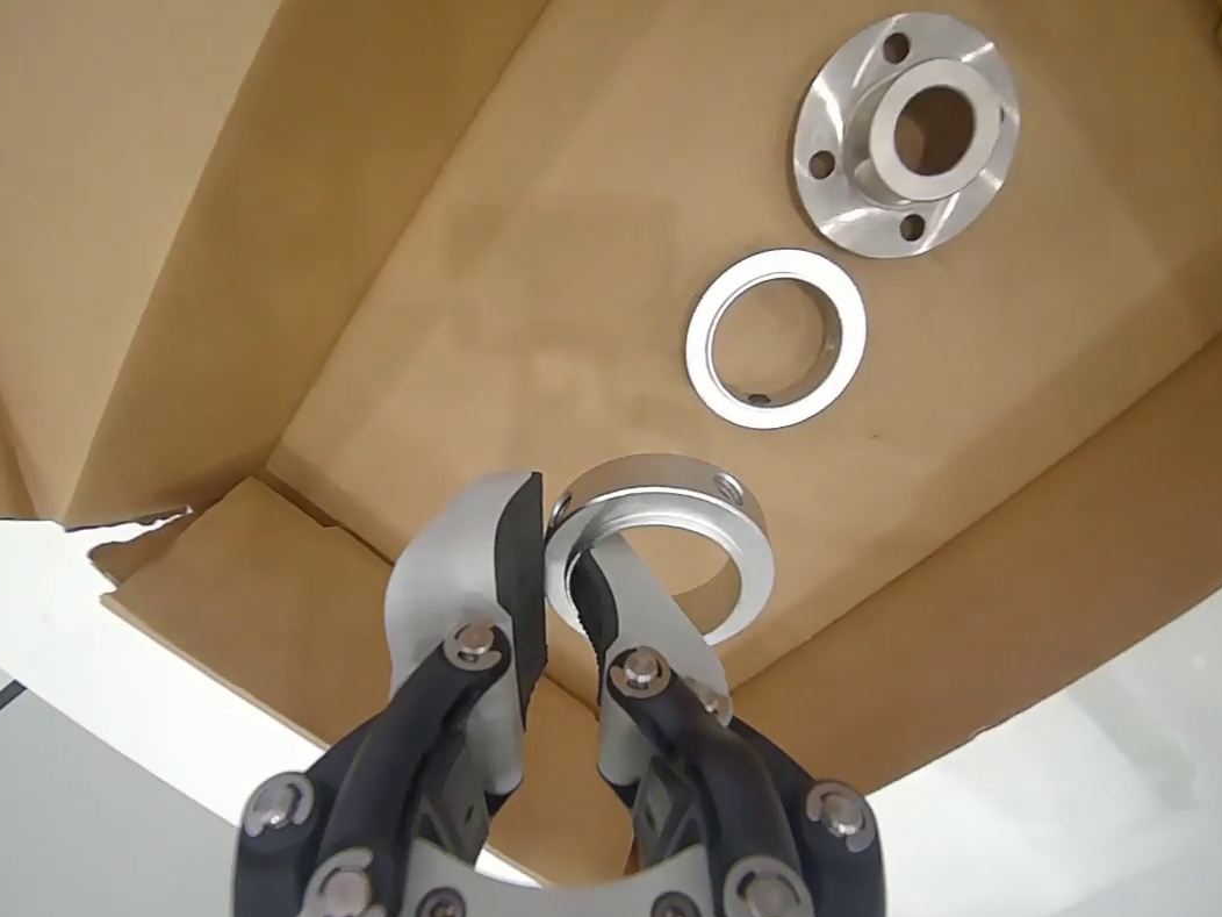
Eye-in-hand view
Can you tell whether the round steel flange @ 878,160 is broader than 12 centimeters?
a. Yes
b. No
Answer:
b. No
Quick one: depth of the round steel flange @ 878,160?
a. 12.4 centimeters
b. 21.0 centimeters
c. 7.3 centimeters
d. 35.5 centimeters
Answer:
a. 12.4 centimeters
